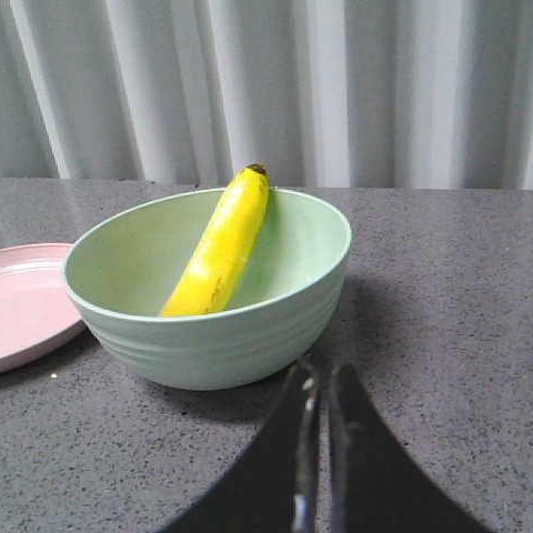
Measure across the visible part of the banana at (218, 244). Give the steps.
Actual size ≈ 4.1 cm
Opposite edges: (202, 236), (248, 260)
Apparent size = sqrt((248 - 202)^2 + (260 - 236)^2) = 52 px
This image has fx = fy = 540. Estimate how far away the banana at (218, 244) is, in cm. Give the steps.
Depth = focal length * actual size / apparent size = 540 * 4.1 / 52 = 42.6 cm
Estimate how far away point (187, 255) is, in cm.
46.4
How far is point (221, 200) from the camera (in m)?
0.438
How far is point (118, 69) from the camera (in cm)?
73.9
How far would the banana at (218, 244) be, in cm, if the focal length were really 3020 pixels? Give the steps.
Depth = focal length * actual size / apparent size = 3020 * 4.1 / 52 = 238.1 cm
